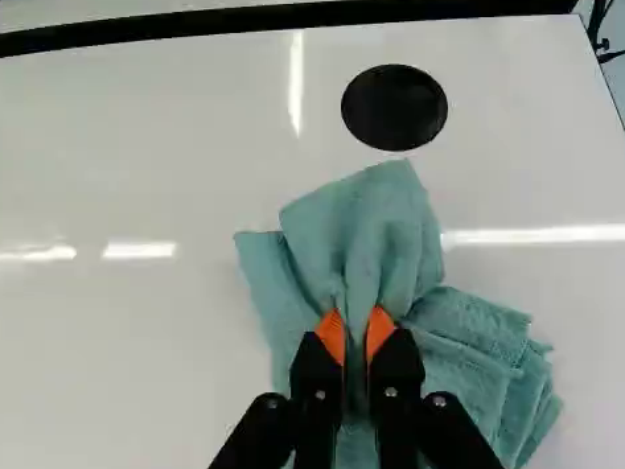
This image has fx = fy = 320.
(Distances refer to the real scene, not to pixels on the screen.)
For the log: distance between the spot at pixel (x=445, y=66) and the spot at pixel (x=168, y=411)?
34.8 centimeters
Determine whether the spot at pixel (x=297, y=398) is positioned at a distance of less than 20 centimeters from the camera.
Yes
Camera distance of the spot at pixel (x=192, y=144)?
28.6 centimeters
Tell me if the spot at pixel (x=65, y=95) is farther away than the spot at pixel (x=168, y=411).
Yes
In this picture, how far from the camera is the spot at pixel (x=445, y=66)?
28.4 centimeters
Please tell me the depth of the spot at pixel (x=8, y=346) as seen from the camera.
23.7 centimeters
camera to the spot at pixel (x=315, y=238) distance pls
16.4 centimeters
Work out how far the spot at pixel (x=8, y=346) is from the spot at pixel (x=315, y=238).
23.8 centimeters
